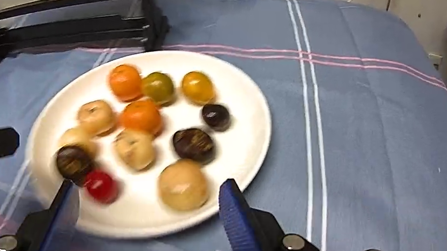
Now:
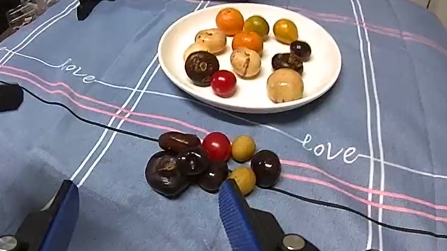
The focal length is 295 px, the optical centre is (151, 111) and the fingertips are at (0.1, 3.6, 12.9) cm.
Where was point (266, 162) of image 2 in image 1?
out of view
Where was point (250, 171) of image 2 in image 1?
out of view
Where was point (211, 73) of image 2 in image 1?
[85, 173]
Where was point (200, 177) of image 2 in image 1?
out of view
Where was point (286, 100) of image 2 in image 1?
[182, 209]
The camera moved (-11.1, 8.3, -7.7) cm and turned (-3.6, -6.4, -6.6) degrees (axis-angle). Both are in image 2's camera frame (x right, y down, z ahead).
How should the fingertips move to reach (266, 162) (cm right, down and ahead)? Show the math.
Match in image 1: out of view, so can't triangulate
Estimated depth: about 25.7 cm
Right of the camera: about 10.7 cm
Down from the camera: about 4.8 cm
From the fingertips = (right, down, depth) - fingertips = (10.7, 4.8, 25.7) - (0.1, 3.6, 12.9) = (10.6, 1.2, 12.8) cm
Would the fingertips close on that exact spot? no
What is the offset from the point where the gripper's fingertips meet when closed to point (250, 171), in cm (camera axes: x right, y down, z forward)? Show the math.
Match in image 1: out of view, so can't triangulate
Estimated depth: about 25.8 cm
Right of the camera: about 9.2 cm
Down from the camera: about 5.6 cm
From the fingertips = (right, down, depth) - fingertips = (9.2, 5.6, 25.8) - (0.1, 3.6, 12.9) = (9.1, 2.0, 12.9) cm
Would the fingertips close on that exact spot? no
